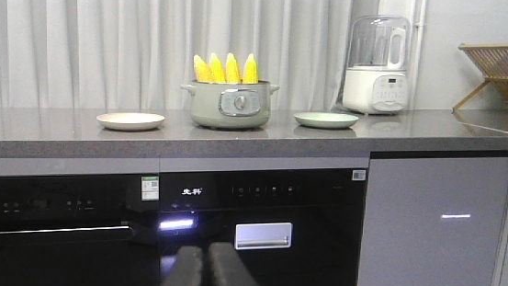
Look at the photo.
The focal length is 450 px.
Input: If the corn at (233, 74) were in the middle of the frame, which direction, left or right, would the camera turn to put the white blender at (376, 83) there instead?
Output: right
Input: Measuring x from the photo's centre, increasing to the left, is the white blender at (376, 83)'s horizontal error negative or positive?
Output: negative
